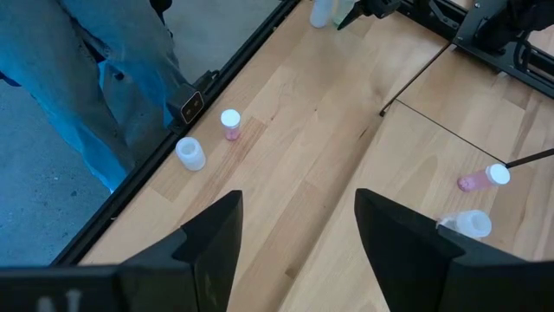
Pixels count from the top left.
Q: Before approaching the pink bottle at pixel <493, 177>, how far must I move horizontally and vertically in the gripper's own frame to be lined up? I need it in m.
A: It's 0.266 meters right and 0.095 meters down.
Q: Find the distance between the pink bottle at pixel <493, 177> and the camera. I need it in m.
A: It's roughly 0.354 meters from the lens.
